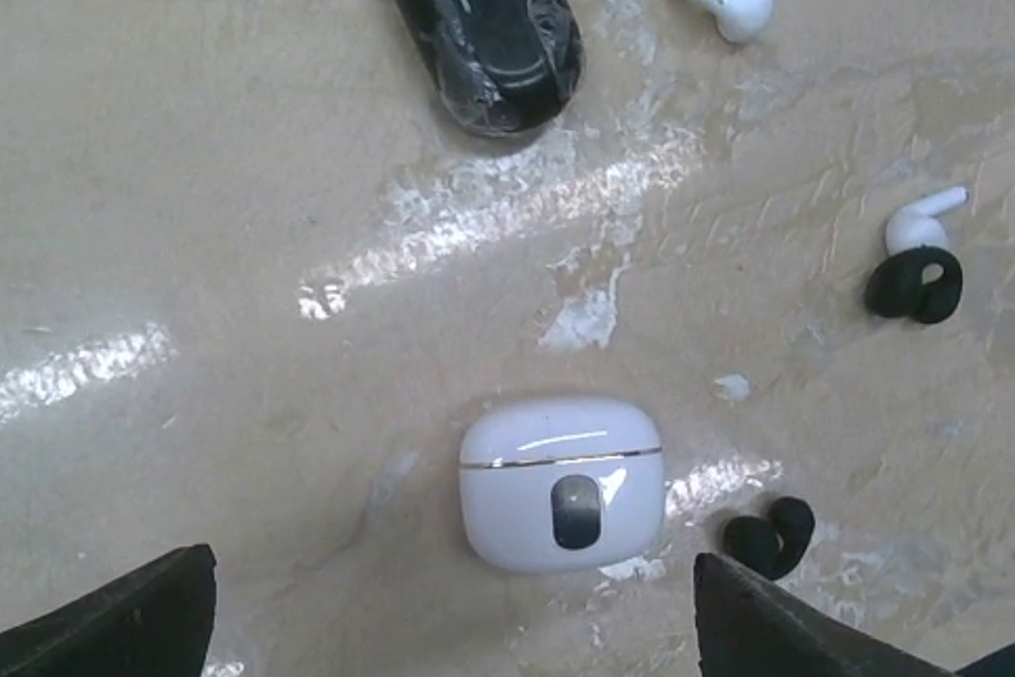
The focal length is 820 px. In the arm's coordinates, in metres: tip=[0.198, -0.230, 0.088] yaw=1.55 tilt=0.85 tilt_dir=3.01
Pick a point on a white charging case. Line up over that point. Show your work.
White charging case: pixel (560, 476)
Spot straight below the gripper: (427, 521)
Gap right in the image ≈ 0.032 m
Gap up in the image ≈ 0.014 m
Image right, in the arm's axes = (cos(yaw), sin(yaw)) = (cos(1.55), sin(1.55)) = (0.021, 1.000)
Image up, in the arm's axes = (-sin(yaw), cos(yaw)) = (-1.000, 0.021)
Move = gap right × image right + gap up × image up = 0.032 × (0.021, 1.000) + 0.014 × (-1.000, 0.021) = (-0.013, 0.032) m
Target = tip + move = (0.198, -0.230) + (-0.013, 0.032) = (0.185, -0.198) m
Length of the move = √((-0.013)² + 0.032²) = 0.035 m
Lined up before moving (within 0.02 m)? 0.035 ≥ 0.02, so no
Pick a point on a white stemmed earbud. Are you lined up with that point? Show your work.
White stemmed earbud: pixel (742, 5)
Spot straight below the gripper: (427, 521)
Gap right in the image ≈ 0.083 m
Gap up in the image ≈ 0.140 m
Image right, in the arm's axes = (cos(yaw), sin(yaw)) = (cos(1.55), sin(1.55)) = (0.021, 1.000)
Image up, in the arm's axes = (-sin(yaw), cos(yaw)) = (-1.000, 0.021)
Move = gap right × image right + gap up × image up = 0.083 × (0.021, 1.000) + 0.140 × (-1.000, 0.021) = (-0.138, 0.086) m
Target = tip + move = (0.198, -0.230) + (-0.138, 0.086) = (0.060, -0.144) m
Length of the move = √((-0.138)² + 0.086²) = 0.163 m
Lined up (within 0.02 m)? 0.163 ≥ 0.02, so no
